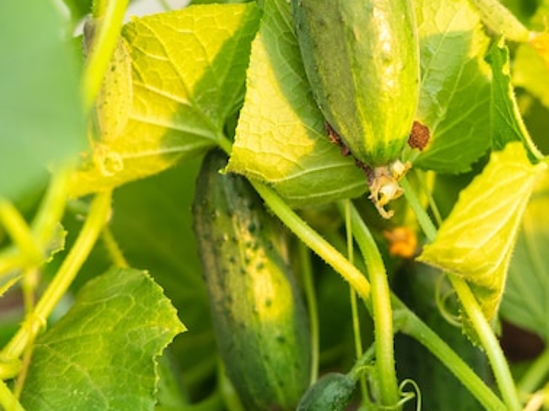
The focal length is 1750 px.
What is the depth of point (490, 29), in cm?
62.8
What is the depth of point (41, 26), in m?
0.447
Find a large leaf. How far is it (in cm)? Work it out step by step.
Location: (299, 122)
Endpoints: (236, 134), (488, 76)
Apparent size = √((488 - 236)² + (134 - 76)²) = 259 px
True size ≈ 8.9 cm
Depth = focal length · true size / apparent size = 1750 · 8.9 / 259 = 60.1 cm
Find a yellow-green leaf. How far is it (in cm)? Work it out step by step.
Location: (487, 225)
Endpoints: (465, 279), (519, 143)
Apparent size = √((519 - 465)² + (279 - 143)²) = 146 px
True size ≈ 4.7 cm
Depth = focal length · true size / apparent size = 1750 · 4.7 / 146 = 56.3 cm
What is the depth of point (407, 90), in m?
0.567
